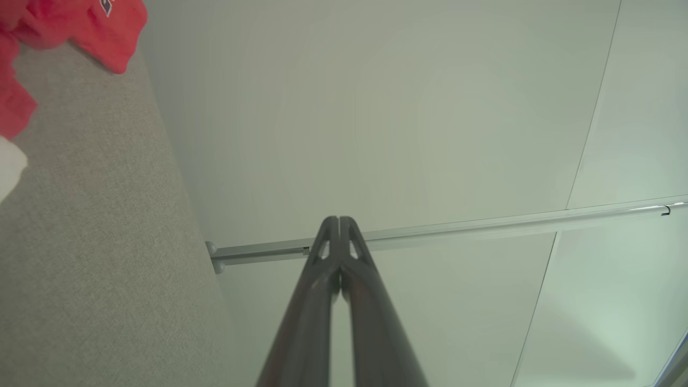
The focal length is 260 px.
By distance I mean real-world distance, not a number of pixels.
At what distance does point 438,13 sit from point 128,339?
695 mm

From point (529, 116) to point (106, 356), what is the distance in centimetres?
83.6

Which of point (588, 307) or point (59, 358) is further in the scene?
point (588, 307)

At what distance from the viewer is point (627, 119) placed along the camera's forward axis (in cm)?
64.9

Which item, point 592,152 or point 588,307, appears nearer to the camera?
point 592,152

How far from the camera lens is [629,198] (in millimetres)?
759

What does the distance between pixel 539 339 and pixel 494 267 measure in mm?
468

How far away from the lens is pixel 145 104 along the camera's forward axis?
28.3 centimetres

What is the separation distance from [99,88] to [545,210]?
963 millimetres

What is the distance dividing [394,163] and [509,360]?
3.197 ft

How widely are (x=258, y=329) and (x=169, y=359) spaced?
0.640m

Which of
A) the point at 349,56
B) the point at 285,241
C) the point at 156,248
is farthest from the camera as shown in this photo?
the point at 285,241

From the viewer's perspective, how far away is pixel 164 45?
0.495 m

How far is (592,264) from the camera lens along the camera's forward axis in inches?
33.62

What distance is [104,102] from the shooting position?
0.715 feet

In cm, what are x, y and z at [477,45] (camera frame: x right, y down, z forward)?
(28.7, -34.3, 55.1)

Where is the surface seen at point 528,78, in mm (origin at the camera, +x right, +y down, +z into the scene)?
(426, -293, 589)

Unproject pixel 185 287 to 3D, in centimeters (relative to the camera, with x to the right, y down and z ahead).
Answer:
(-18.9, 9.8, 31.1)

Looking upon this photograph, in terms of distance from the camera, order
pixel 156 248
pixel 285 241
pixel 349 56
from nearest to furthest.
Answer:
pixel 156 248, pixel 349 56, pixel 285 241

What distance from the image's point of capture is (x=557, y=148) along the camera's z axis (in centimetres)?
67.0

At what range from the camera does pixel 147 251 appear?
0.820ft

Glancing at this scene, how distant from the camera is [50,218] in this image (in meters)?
0.158
